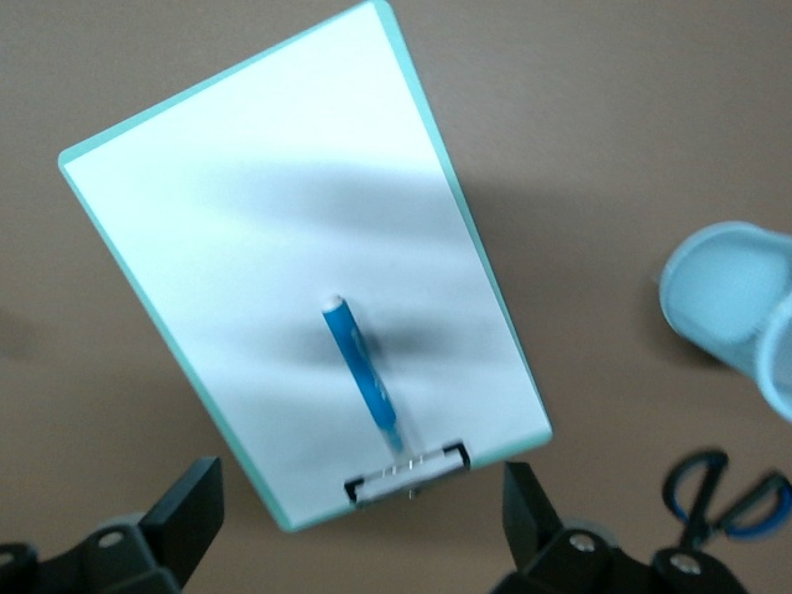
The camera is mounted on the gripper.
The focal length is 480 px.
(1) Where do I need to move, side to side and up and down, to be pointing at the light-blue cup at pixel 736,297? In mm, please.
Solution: Right: 235 mm, then up: 43 mm.
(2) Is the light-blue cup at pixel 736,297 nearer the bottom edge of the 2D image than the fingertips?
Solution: No.
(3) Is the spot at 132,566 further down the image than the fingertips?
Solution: Yes.
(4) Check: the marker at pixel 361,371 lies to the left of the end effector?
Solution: Yes.
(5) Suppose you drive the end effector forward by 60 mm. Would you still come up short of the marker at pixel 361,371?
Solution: Yes.
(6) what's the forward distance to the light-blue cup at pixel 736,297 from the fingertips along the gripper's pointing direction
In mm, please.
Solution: About 153 mm.
